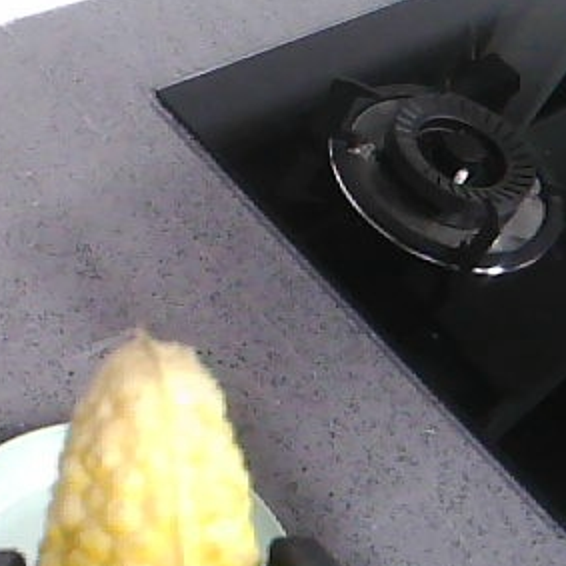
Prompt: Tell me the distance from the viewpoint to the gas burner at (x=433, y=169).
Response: 66.0 centimeters

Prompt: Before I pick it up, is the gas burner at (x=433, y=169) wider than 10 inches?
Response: no

